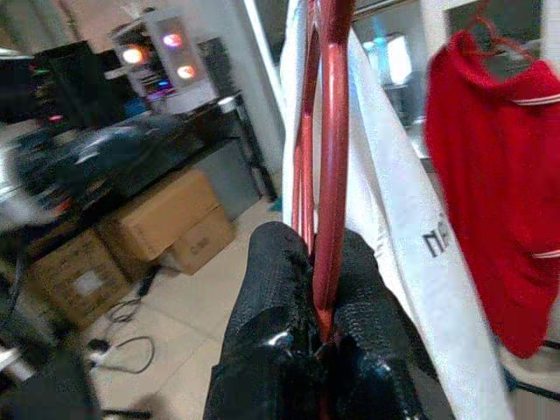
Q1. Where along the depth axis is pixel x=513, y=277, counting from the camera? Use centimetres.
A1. 68.0 centimetres

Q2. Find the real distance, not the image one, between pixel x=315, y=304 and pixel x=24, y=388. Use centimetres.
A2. 116.3 centimetres

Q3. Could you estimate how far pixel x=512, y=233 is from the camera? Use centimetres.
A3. 59.6 centimetres

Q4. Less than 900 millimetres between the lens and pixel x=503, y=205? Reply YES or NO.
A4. YES

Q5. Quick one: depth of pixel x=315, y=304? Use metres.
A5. 0.064 metres

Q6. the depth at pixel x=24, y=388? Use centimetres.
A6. 90.6 centimetres

